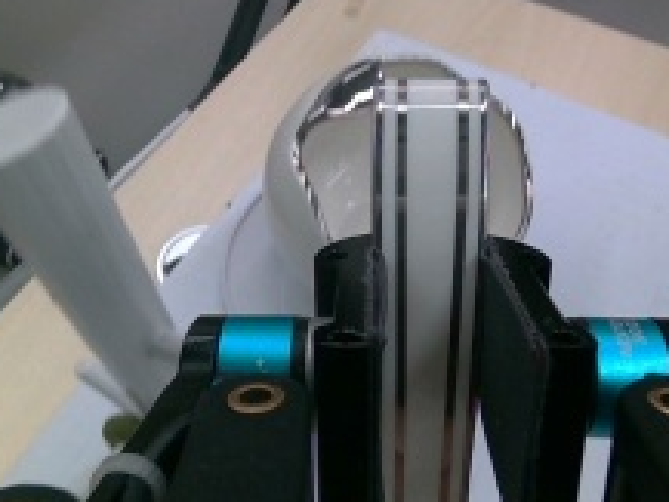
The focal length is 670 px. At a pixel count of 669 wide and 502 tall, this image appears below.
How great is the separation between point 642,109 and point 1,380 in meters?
0.465

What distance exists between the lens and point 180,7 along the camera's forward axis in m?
1.547

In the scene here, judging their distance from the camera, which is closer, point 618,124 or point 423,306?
point 423,306

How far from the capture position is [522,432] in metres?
0.080

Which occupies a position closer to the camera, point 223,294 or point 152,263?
point 223,294

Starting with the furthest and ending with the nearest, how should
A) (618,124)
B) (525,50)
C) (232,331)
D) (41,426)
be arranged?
(525,50), (618,124), (41,426), (232,331)

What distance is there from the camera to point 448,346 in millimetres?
100

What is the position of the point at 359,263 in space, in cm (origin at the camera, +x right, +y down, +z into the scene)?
(0.4, 0.2, 9.8)

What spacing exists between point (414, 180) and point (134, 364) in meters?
0.098

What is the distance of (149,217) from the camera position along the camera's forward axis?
442 millimetres

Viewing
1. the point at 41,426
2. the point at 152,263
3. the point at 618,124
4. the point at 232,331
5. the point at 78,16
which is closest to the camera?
the point at 232,331

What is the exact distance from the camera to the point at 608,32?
0.539 metres

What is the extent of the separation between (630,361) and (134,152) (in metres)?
1.316

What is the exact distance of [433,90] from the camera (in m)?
0.095

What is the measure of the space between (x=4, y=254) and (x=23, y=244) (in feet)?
3.748

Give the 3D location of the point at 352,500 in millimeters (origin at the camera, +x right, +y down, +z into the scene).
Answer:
(2, 31, 83)

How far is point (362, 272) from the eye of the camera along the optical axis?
95 mm

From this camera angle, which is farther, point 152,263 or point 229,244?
point 152,263

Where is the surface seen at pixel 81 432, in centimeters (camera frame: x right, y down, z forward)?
(-12.8, 9.3, 34.3)

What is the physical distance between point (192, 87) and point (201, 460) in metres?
1.418

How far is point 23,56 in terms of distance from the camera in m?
1.465

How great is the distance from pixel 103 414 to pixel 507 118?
10.13 inches

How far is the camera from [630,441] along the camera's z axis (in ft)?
0.221
